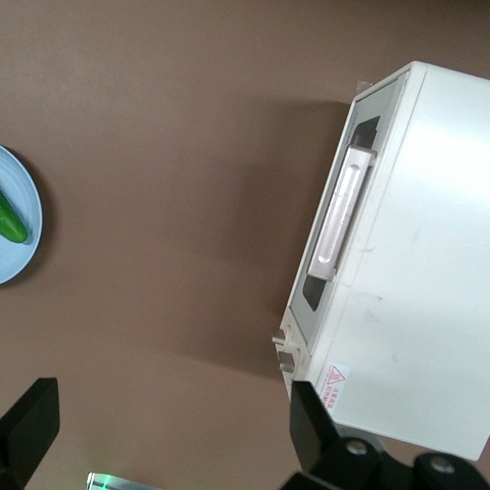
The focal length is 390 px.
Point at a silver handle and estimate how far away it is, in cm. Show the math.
Location: (357, 160)
Edge pixels: (318, 278), (362, 148)
Span in the image = √((362 − 318)² + (278 − 148)²) = 137 px
Actual span ≈ 13.4 cm
Depth = focal length × actual span / span in the image = 390 × 13.4 / 137 = 38.1 cm
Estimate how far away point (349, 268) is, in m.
0.382
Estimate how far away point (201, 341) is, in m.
0.617
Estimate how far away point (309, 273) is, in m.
0.409
